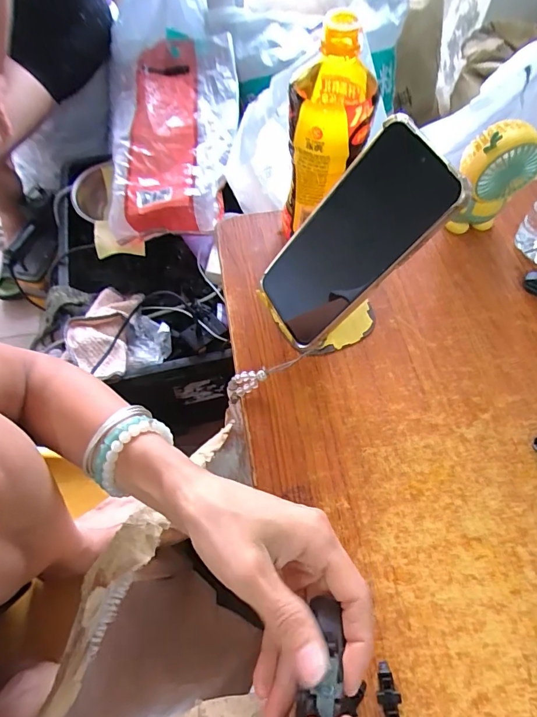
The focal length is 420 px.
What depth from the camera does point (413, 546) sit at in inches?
11.95

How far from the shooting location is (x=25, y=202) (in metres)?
1.01

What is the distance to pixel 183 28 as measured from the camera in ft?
3.16

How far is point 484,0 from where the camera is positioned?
1237mm

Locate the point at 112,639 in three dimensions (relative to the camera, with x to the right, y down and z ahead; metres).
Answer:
(-0.153, 0.275, 0.410)

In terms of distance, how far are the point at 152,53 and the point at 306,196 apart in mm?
760

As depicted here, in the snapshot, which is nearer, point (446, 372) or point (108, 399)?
point (108, 399)

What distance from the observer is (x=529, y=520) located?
0.31m

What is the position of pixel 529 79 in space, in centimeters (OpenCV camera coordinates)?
(35.5, -38.0, 57.1)

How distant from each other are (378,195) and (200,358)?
454 mm

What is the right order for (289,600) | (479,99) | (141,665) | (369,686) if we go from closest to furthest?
(289,600) < (369,686) < (141,665) < (479,99)

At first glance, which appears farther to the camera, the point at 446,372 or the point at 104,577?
the point at 446,372

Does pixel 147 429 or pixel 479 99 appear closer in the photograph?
pixel 147 429

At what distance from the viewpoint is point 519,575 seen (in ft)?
0.96

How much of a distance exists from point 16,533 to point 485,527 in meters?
0.32

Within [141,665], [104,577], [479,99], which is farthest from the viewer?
[479,99]

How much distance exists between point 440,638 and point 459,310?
27.2 centimetres

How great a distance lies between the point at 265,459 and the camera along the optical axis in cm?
33.5

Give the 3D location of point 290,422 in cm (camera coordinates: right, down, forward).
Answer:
(1.9, 5.3, 34.8)

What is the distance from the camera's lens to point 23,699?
0.35m

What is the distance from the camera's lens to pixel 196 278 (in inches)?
32.93

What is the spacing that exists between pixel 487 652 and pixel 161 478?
240 millimetres

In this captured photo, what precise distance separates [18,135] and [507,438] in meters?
1.12
